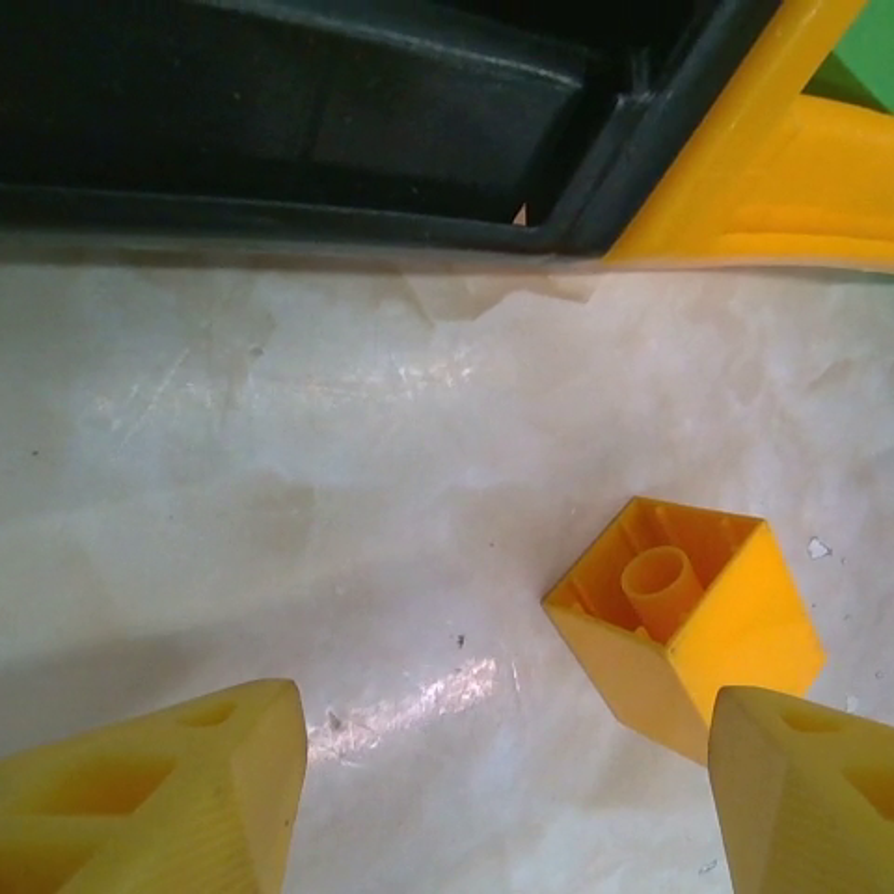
[request] Are my finger tips less than 40 mm off from the orange-yellow container at column 788, row 177?
[reply] nope
[request] Are my finger tips less than 100 mm off from the black container at column 250, row 121?
[reply] yep
[request] Are my finger tips less than 30 mm off from the yellow-orange lego at column 682, row 606?
[reply] nope
